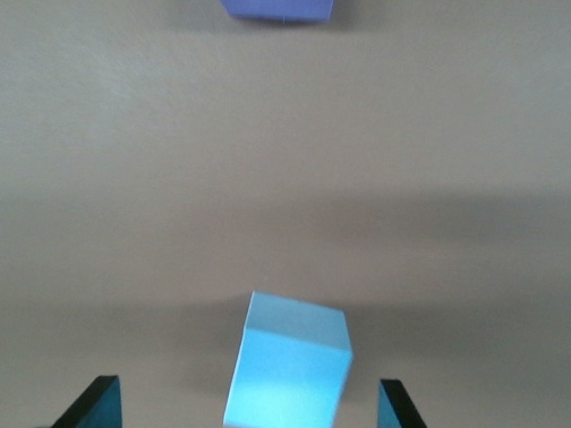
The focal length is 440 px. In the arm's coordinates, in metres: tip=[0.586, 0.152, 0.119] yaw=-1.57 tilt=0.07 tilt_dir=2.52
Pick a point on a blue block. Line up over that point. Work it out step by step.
Blue block: at (296, 352)
Going straight down, the gripper lands at: (272, 286)
Error right in the picture ≈ 0.015 m
Error up in the picture ≈ -0.018 m
Picture right, in the arm's axes = (cos(yaw), sin(yaw)) = (cos(-1.57), sin(-1.57)) = (0.001, -1.000)
Picture up, in the arm's axes = (-sin(yaw), cos(yaw)) = (1.000, 0.001)
Move = error right * picture right + error up * picture up = 0.015 * (0.001, -1.000) + (-0.018) * (1.000, 0.001) = (-0.018, -0.015) m
Goal = tip + move = (0.586, 0.152) + (-0.018, -0.015) = (0.568, 0.137) m
Distance to move = sqrt((-0.018)^2 + (-0.015)^2) = 0.023 m
Lined up to begin with (within 0.02 m)? 0.023 >= 0.02, so no
